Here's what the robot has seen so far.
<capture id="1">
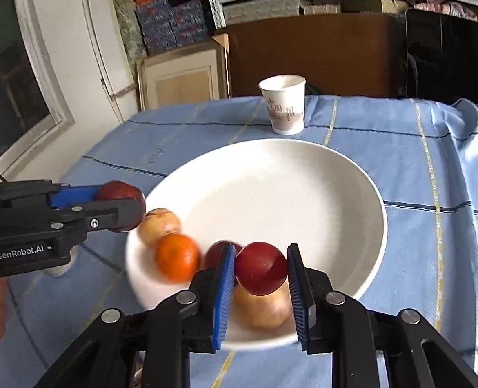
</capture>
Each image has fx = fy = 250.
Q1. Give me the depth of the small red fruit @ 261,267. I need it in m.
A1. 0.117 meters.

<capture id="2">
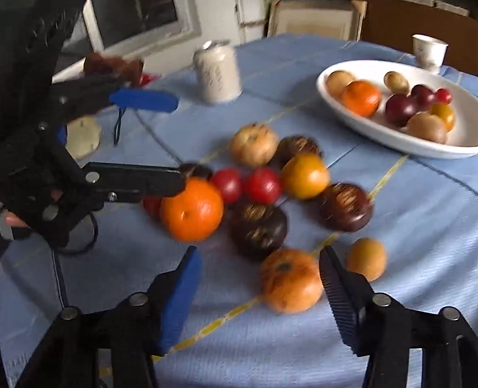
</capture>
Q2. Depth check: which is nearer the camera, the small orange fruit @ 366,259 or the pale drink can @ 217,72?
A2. The small orange fruit.

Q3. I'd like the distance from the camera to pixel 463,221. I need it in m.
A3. 0.152 meters.

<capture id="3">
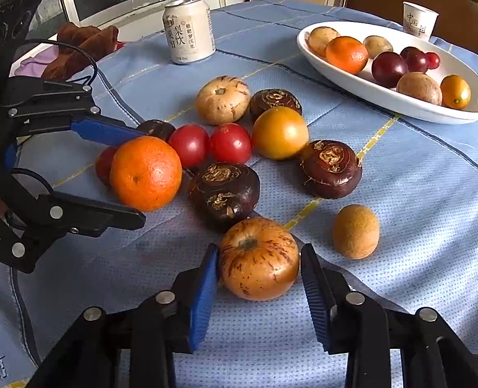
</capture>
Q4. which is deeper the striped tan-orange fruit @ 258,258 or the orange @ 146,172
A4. The orange.

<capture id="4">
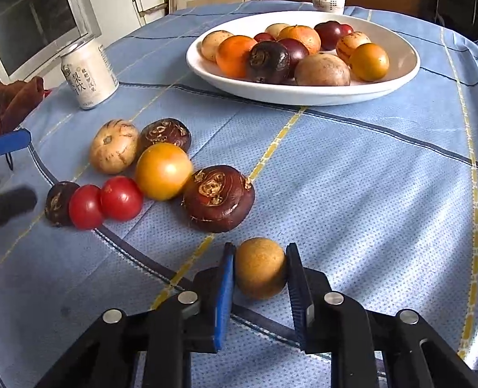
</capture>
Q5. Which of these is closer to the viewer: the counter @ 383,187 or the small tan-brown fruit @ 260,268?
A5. The small tan-brown fruit.

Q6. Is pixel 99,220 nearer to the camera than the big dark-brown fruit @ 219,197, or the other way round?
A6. The big dark-brown fruit @ 219,197.

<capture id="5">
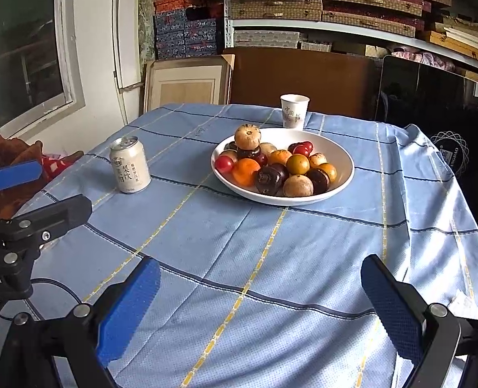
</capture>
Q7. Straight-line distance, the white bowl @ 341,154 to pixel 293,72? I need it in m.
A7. 1.044 meters.

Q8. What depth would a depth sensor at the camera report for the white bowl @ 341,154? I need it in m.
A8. 0.454 meters.

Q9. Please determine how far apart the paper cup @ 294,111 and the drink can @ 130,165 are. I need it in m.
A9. 0.403 meters.

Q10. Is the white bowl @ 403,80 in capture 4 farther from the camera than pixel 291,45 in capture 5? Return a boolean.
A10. False

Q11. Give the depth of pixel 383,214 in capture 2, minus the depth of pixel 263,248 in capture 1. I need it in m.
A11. 0.055 meters.

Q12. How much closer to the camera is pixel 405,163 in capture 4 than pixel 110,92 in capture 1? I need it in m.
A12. 1.179 meters.

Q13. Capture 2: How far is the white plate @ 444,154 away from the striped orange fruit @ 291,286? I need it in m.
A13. 0.192 meters.

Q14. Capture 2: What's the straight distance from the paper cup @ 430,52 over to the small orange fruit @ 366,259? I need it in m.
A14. 0.453 meters.

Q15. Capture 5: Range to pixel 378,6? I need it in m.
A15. 0.890 meters.

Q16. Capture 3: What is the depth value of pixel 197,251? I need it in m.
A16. 0.139 meters.

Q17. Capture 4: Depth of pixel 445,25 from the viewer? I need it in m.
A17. 0.607 meters.

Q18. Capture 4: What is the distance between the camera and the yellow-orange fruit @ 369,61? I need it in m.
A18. 0.181 meters.

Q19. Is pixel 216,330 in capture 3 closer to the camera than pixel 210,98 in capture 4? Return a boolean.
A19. True

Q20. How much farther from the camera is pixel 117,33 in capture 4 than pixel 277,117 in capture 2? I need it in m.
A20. 0.830 meters.

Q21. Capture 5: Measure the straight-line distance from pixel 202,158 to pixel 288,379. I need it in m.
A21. 0.434 meters.

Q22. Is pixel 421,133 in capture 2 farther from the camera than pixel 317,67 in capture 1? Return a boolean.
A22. False

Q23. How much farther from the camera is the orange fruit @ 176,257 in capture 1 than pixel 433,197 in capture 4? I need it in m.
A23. 0.077 meters.

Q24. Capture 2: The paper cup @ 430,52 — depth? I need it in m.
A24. 0.315 meters.

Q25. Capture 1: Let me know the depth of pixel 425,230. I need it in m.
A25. 0.203 meters.

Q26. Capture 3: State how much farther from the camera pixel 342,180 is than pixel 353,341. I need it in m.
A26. 0.077 meters.

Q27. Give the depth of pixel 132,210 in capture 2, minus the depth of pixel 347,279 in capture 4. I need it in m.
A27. 0.111 meters.

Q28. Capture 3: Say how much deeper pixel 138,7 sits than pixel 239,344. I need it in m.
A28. 0.936 meters.

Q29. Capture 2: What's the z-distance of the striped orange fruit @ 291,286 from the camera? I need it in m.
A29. 0.127 meters.

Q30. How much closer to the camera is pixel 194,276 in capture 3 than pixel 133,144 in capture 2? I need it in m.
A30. 0.232 meters.

